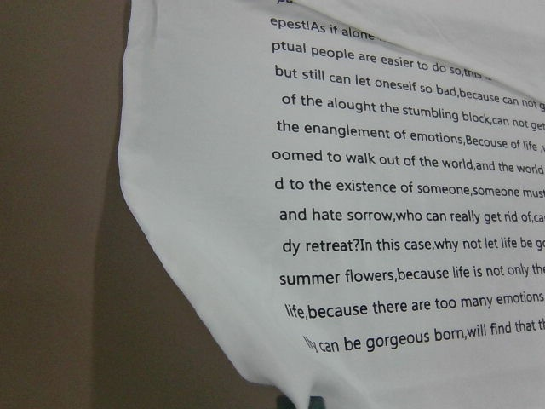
Pixel <49, 245> lies at roughly twenty-three centimetres from the camera.
Straight-line distance, pixel <49, 245> to pixel <283, 263>: fifteen centimetres.
A straight line from pixel <255, 133> to pixel <370, 326> would be sixteen centimetres long.
